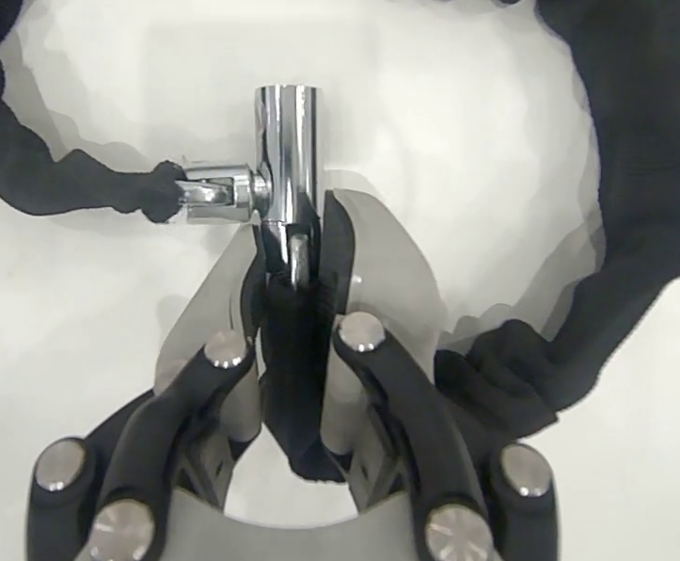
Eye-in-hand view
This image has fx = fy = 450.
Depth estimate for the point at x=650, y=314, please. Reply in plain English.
About 148 mm.
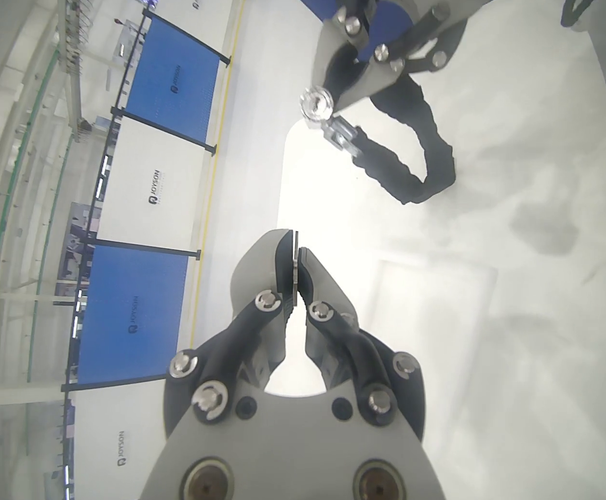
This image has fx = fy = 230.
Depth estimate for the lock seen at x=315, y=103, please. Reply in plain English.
About 130 mm.
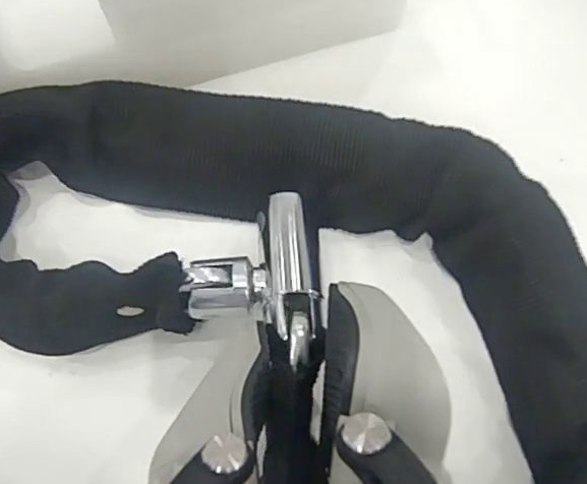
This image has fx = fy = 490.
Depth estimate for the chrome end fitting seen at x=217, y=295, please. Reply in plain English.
About 127 mm.
